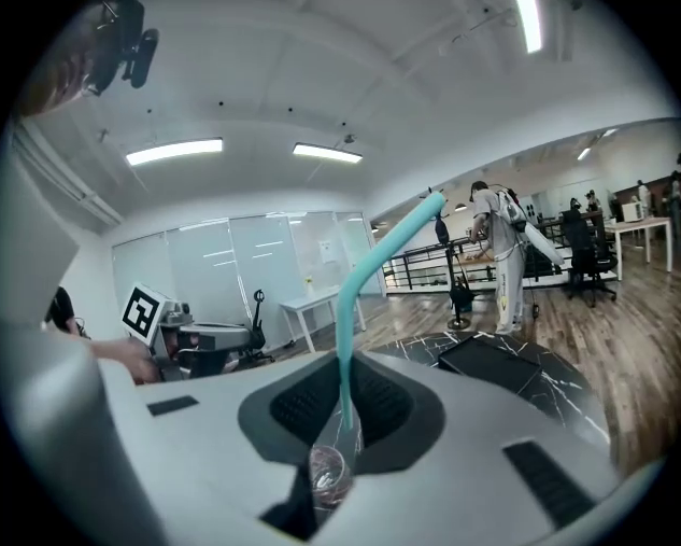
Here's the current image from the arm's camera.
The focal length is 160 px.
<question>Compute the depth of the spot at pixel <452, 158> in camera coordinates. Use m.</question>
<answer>About 2.290 meters</answer>
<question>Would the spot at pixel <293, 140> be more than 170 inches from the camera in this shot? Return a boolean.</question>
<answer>False</answer>
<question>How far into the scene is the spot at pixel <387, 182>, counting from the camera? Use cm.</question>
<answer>About 359.6 centimeters</answer>
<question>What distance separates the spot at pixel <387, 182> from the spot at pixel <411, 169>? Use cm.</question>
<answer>About 69.7 centimeters</answer>
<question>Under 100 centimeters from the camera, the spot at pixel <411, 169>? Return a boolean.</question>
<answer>False</answer>
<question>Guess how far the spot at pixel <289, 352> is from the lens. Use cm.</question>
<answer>About 240.2 centimeters</answer>
